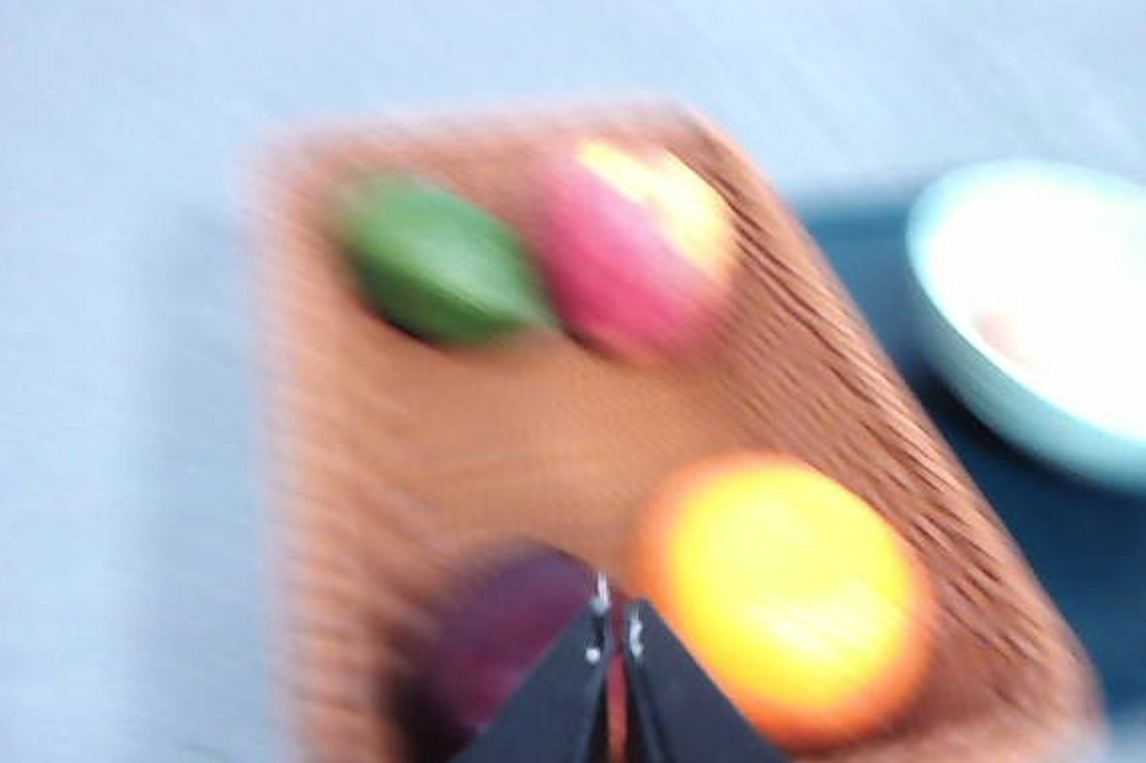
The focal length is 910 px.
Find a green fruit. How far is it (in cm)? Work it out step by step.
Position in the image: (440, 262)
Endpoints: (408, 331), (477, 207)
Size in the image = √((477 - 408)² + (331 - 207)²) = 142 px
Actual size ≈ 5.6 cm
Depth = focal length × actual size / size in the image = 910 × 5.6 / 142 = 35.9 cm
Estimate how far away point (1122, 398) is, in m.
0.388
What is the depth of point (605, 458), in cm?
34.9
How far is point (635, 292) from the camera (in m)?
0.337
